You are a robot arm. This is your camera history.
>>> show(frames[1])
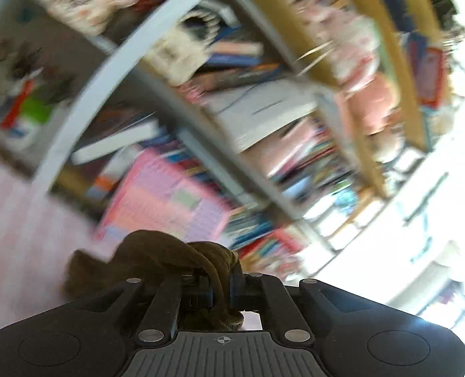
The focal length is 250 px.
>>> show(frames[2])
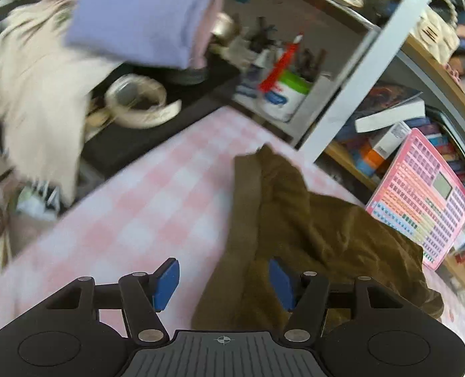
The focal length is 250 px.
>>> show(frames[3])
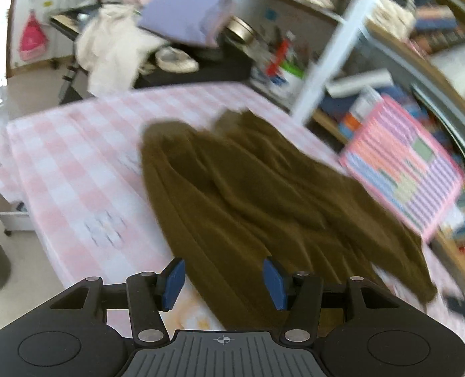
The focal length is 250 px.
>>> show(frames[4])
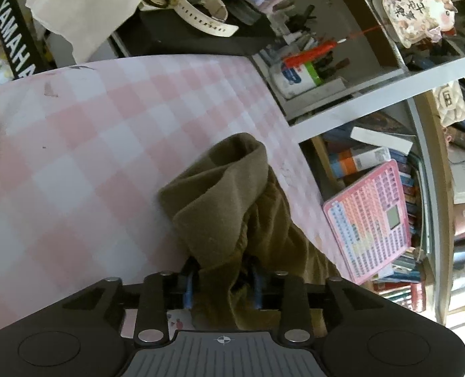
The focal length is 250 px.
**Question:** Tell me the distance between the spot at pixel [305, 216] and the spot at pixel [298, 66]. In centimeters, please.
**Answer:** I'd say 32.2 centimetres.

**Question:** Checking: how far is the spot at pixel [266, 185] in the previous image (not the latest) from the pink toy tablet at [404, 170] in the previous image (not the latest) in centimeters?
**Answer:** Close to 41.3 centimetres.

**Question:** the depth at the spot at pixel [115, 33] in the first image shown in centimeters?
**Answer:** Looks like 37.7 centimetres.

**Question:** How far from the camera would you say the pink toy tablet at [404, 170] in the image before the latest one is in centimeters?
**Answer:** Looks like 48.2 centimetres.

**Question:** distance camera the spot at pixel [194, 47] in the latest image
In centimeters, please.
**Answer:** Somewhere near 25.6 centimetres.

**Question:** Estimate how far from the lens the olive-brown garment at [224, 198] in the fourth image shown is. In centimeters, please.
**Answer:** Its depth is about 13.7 centimetres.

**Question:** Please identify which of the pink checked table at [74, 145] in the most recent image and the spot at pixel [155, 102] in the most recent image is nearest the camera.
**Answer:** The pink checked table at [74, 145] in the most recent image is closer to the camera.

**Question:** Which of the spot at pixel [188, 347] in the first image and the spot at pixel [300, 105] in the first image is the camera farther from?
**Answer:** The spot at pixel [300, 105] in the first image is farther.

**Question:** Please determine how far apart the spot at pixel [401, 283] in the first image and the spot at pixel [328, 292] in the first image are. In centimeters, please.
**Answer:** approx 241.8 centimetres

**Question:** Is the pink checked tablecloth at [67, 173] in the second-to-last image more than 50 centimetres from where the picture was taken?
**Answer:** No

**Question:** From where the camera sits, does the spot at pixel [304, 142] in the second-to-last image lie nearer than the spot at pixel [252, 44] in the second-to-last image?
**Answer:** Yes

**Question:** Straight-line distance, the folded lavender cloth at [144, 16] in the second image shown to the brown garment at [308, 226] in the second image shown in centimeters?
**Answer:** Just about 32.2 centimetres.

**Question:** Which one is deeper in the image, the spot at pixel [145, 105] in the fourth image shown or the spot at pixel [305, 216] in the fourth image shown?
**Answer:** Farther: the spot at pixel [305, 216] in the fourth image shown

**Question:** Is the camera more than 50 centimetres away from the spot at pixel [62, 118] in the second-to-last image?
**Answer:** No

